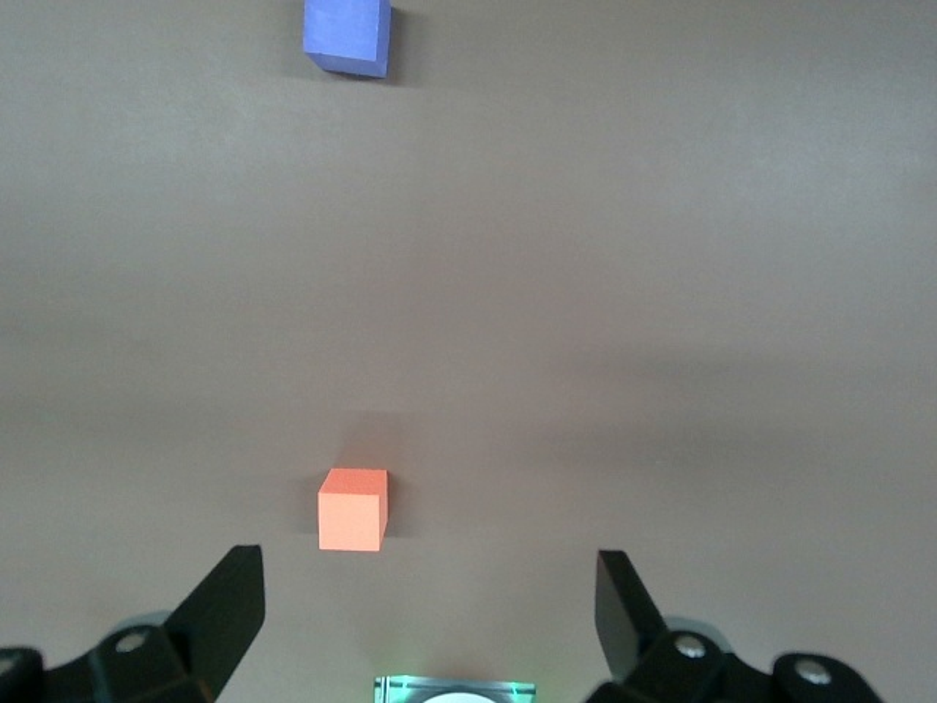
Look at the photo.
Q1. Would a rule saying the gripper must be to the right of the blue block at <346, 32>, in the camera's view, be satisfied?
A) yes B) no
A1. A) yes

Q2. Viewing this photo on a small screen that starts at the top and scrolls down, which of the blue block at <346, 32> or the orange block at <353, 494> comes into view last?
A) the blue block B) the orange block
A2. B) the orange block

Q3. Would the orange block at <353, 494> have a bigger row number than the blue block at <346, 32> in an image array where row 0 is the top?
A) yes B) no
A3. A) yes

